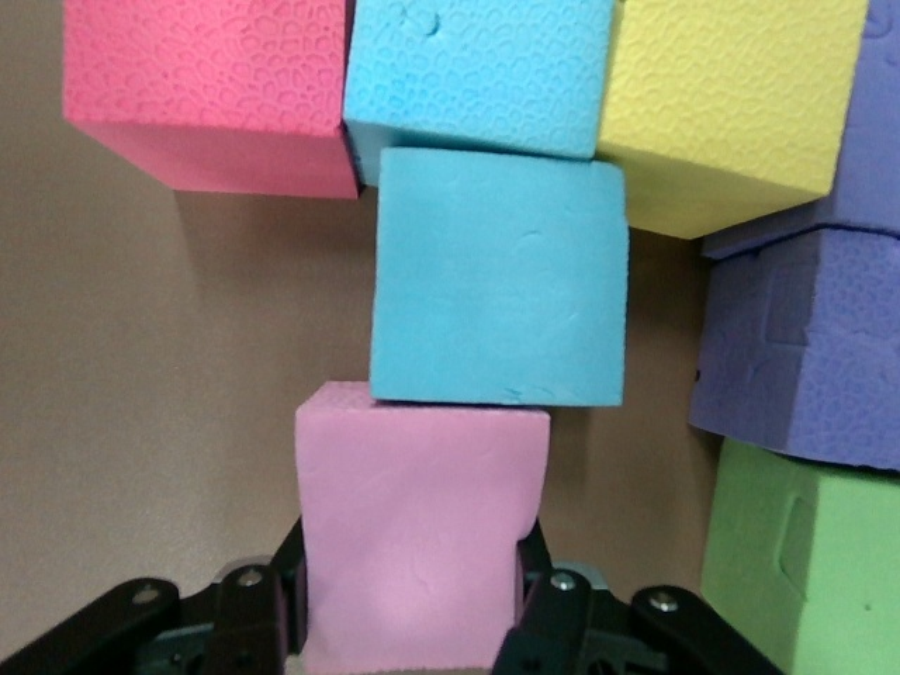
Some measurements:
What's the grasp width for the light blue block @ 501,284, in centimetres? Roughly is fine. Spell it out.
six centimetres
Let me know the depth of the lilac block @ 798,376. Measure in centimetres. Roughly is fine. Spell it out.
fourteen centimetres
